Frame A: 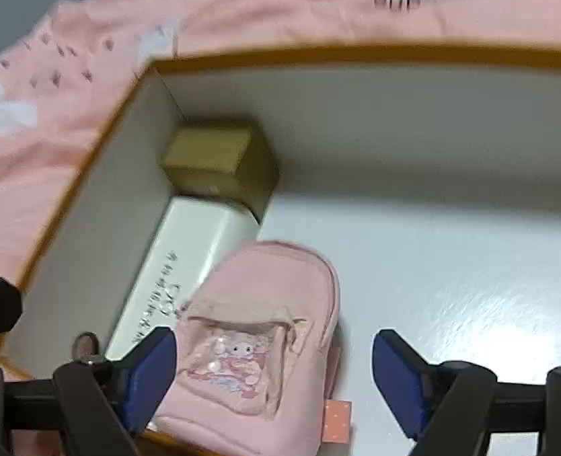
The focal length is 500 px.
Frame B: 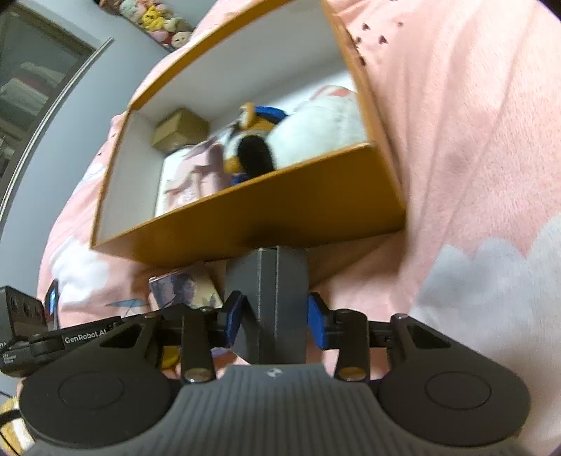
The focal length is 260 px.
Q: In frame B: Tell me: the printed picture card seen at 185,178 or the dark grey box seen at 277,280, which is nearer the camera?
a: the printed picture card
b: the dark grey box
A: b
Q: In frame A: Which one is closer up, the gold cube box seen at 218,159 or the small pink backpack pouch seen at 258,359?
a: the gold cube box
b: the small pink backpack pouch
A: b
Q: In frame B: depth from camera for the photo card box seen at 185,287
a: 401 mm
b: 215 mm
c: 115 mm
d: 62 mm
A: b
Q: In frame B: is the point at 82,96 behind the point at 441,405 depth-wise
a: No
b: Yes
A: b
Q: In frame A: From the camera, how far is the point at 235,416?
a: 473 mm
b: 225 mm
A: b
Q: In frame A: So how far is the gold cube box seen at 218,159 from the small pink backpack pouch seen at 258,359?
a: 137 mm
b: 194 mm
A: a
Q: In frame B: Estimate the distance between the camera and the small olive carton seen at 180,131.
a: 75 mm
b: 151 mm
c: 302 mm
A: c
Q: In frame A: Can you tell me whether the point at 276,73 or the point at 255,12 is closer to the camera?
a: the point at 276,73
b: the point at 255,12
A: a
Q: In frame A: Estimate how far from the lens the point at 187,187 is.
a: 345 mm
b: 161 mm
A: a
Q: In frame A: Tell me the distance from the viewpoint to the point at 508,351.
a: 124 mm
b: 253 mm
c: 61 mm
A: b
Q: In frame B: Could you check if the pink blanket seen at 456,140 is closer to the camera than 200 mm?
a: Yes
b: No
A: a
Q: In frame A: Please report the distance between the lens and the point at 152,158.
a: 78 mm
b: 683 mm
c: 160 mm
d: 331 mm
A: d
